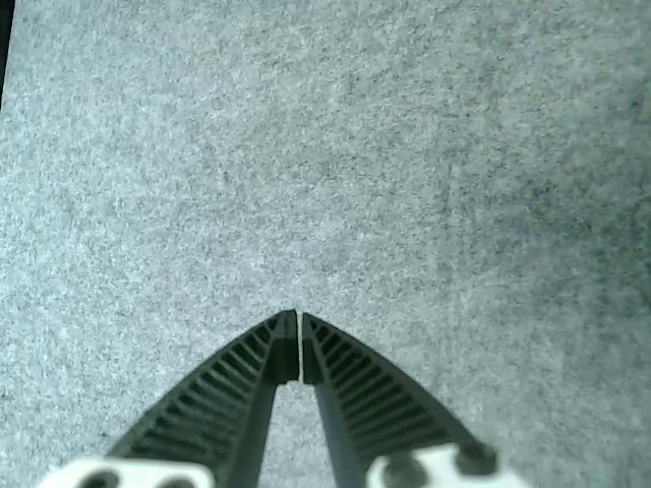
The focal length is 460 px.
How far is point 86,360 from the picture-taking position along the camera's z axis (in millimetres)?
316

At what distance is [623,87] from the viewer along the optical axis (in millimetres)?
203

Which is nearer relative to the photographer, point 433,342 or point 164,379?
point 433,342

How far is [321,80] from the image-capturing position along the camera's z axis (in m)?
0.26

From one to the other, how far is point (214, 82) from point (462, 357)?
0.728 feet

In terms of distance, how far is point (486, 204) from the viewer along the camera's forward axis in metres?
0.22

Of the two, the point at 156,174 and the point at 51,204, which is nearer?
the point at 156,174

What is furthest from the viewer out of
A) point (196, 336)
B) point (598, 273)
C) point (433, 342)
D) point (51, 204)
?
point (51, 204)

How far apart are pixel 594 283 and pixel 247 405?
172mm

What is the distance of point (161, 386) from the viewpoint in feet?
0.95

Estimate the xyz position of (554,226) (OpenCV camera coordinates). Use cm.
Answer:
(10.5, -0.8, 20.9)

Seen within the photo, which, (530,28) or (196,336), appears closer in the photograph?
(530,28)

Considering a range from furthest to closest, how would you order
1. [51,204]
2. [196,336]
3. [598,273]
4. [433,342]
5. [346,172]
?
[51,204], [196,336], [346,172], [433,342], [598,273]

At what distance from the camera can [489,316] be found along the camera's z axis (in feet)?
0.71

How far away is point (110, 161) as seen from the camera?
32.6cm

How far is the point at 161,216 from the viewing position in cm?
30.3

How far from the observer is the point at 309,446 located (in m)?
0.24

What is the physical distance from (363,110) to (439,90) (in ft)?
0.14

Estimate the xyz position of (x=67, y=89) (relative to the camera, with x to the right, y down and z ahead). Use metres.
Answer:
(-0.195, -0.118, 0.351)

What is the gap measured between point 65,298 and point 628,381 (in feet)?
1.12

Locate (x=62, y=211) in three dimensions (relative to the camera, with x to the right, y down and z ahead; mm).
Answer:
(-192, -24, 341)

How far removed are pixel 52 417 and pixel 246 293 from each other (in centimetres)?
18.1

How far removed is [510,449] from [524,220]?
104mm
